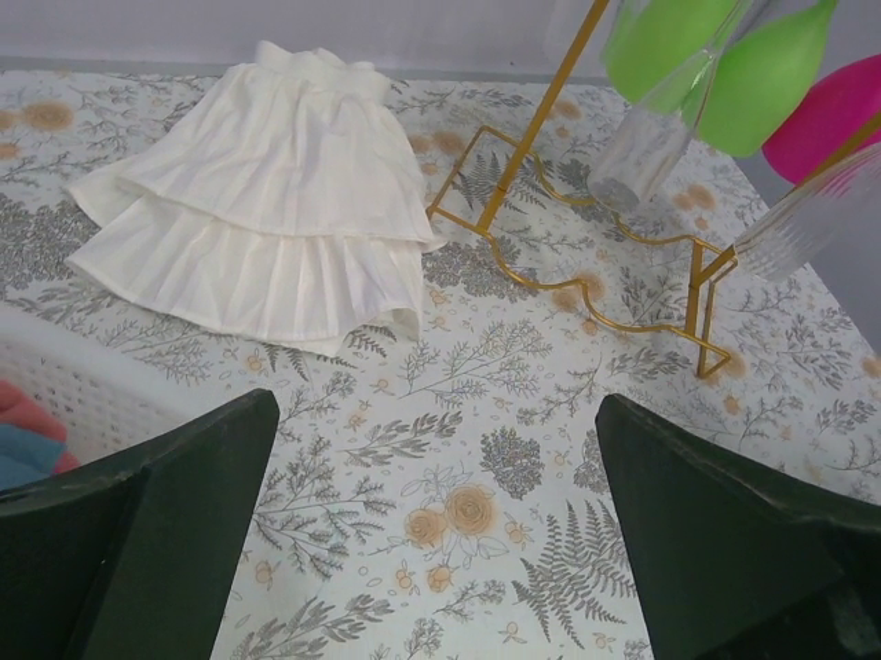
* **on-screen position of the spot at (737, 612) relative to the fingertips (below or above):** Below.
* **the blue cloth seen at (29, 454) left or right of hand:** Left.
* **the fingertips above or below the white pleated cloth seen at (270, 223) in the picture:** Below.
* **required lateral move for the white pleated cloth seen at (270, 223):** Left.
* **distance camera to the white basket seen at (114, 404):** 0.31 m.
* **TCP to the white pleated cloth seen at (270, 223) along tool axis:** 0.29 m.
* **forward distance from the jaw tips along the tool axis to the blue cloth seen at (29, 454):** 0.06 m.
